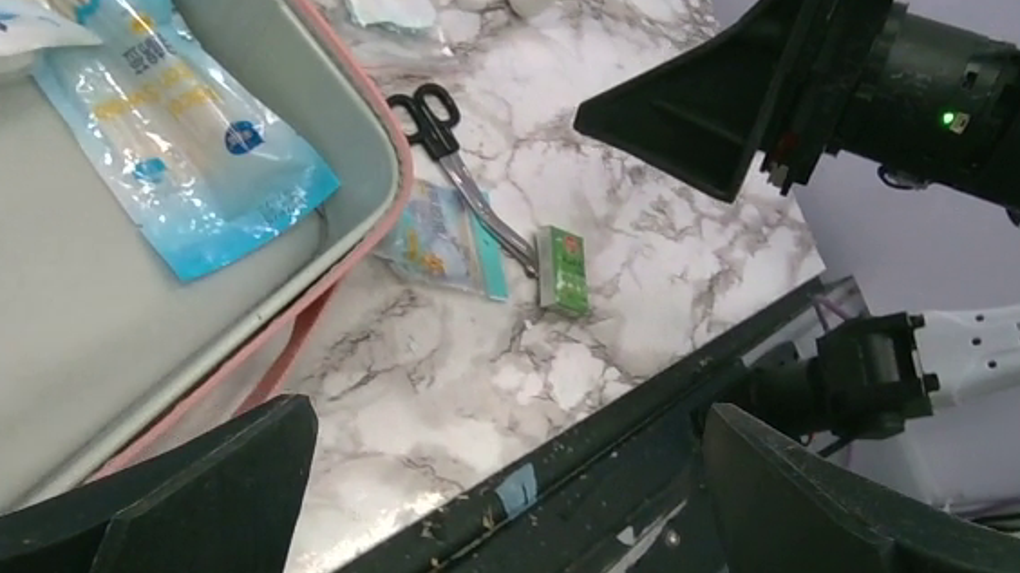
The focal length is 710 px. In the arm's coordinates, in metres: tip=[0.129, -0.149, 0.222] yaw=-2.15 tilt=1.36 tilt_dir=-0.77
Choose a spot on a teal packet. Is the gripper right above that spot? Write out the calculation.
Teal packet: pixel (440, 246)
Going straight down, the gripper lands at: (183, 529)
Offset right in the picture ≈ 0.107 m
Offset up in the picture ≈ 0.168 m
Picture right, in the arm's axes = (cos(yaw), sin(yaw)) = (cos(-2.15), sin(-2.15)) = (-0.547, -0.837)
Picture up, in the arm's axes = (-sin(yaw), cos(yaw)) = (0.837, -0.547)
Move = offset right * picture right + offset up * picture up = 0.107 * (-0.547, -0.837) + 0.168 * (0.837, -0.547) = (0.082, -0.181) m
Target = tip + move = (0.129, -0.149) + (0.082, -0.181) = (0.211, -0.330) m
Length of the move = sqrt(0.082^2 + (-0.181)^2) = 0.199 m
Lined up (within 0.02 m)? 0.199 >= 0.02, so no
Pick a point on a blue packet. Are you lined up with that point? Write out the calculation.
Blue packet: pixel (203, 165)
Going straight down, the gripper lands at: (183, 529)
Offset right in the picture ≈ -0.029 m (measured parallel to the ground, though from here the point appears right of the landing spot)
Offset up in the picture ≈ 0.156 m
Picture right, in the arm's axes = (cos(yaw), sin(yaw)) = (cos(-2.15), sin(-2.15)) = (-0.547, -0.837)
Picture up, in the arm's axes = (-sin(yaw), cos(yaw)) = (0.837, -0.547)
Move = offset right * picture right + offset up * picture up = -0.029 * (-0.547, -0.837) + 0.156 * (0.837, -0.547) = (0.146, -0.061) m
Target = tip + move = (0.129, -0.149) + (0.146, -0.061) = (0.275, -0.210) m
Length of the move = sqrt(0.146^2 + (-0.061)^2) = 0.158 m
Lined up (within 0.02 m)? 0.158 >= 0.02, so no
